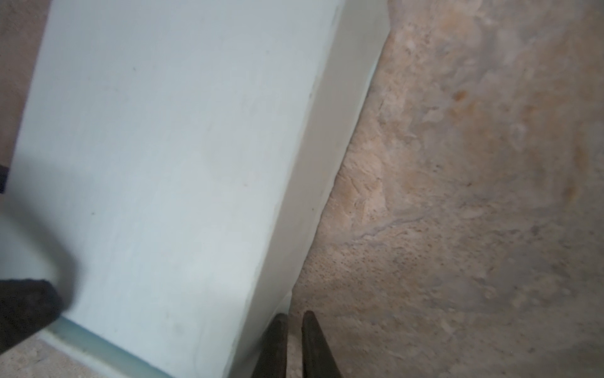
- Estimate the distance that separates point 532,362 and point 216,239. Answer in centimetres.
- Approximately 13.3 centimetres.
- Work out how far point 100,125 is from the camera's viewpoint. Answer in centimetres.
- Approximately 7.7 centimetres.
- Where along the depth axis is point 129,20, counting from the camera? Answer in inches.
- Approximately 3.0 inches.
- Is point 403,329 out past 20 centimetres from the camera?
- Nope.
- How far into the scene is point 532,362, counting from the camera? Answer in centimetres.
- Approximately 8.6 centimetres.
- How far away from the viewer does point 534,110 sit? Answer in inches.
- Approximately 3.4 inches.
